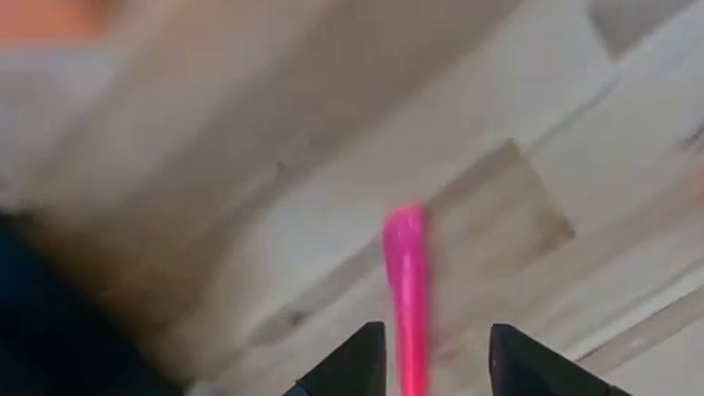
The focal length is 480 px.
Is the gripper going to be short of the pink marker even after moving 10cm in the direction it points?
No

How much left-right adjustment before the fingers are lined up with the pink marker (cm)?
Left: 0.9cm

